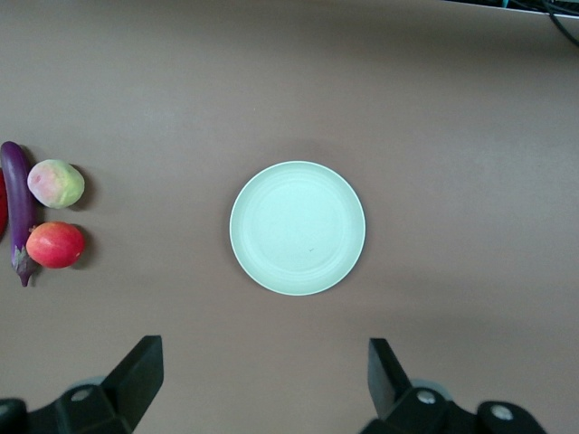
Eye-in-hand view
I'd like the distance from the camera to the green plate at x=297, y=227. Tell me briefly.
It's roughly 59.7 cm from the lens.
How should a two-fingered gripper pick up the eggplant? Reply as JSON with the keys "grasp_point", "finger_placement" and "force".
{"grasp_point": "near the middle of its length", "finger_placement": "one finger on each long side, closing across its narrow width", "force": "gentle"}
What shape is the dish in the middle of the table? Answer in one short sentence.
It is round.
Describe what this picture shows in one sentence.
Seen from above, a pale green plate sits on a plain greyish-beige surface, with a purple eggplant and some round fruit at the left edge and two black gripper fingers at the bottom.
